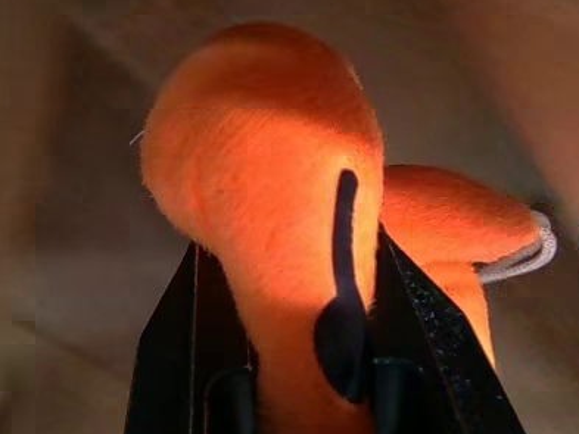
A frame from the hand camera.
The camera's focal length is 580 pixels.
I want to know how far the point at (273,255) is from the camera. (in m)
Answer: roughly 0.067 meters
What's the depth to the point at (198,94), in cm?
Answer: roughly 7.0 centimeters
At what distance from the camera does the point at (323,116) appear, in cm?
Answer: roughly 7.0 centimeters
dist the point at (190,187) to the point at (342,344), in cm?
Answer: roughly 2.5 centimeters
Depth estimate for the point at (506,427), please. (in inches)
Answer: roughly 2.7 inches
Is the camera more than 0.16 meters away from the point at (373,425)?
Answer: no
